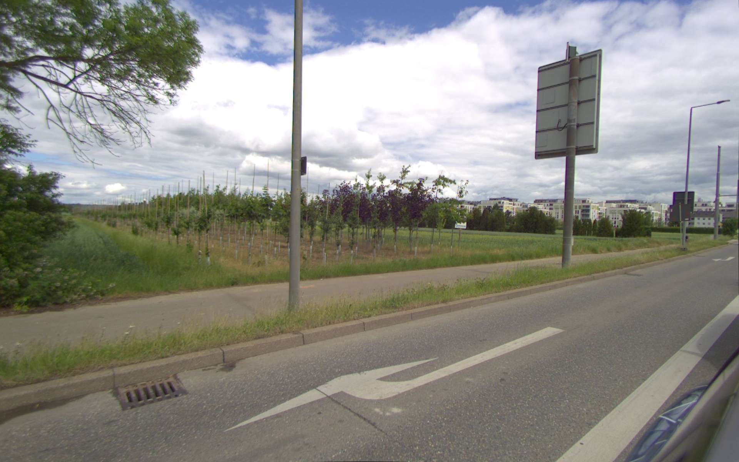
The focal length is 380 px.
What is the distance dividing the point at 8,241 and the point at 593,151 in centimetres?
1671

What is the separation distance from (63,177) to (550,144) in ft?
50.3

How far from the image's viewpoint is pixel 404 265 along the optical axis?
1705 cm

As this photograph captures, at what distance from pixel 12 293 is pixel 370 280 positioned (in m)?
9.18

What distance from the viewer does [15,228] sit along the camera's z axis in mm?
8196

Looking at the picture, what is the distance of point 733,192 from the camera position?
43551 millimetres

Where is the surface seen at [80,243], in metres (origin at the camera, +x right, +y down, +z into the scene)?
(-15.20, 0.85, 20.42)

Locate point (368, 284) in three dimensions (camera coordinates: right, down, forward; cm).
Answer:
(11, 179, 1226)

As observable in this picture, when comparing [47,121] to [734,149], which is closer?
[47,121]

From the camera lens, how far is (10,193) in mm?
8226

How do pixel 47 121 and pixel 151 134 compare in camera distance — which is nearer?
pixel 47 121

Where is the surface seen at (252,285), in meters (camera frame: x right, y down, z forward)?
(-3.44, 1.74, 11.72)

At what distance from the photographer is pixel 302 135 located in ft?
21.3

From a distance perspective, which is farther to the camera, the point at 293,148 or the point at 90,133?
the point at 90,133

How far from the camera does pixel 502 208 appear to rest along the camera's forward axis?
79057 mm

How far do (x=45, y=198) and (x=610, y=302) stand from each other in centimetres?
1221

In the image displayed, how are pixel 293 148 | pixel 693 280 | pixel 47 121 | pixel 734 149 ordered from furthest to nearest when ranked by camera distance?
pixel 734 149 > pixel 693 280 > pixel 47 121 > pixel 293 148

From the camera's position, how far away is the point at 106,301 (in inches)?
342

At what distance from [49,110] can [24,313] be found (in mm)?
4335

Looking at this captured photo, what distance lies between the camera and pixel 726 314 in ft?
22.2

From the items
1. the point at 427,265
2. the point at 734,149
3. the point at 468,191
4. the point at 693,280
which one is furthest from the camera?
the point at 734,149

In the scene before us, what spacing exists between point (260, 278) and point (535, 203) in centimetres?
7089

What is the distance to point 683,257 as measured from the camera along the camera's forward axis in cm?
1941
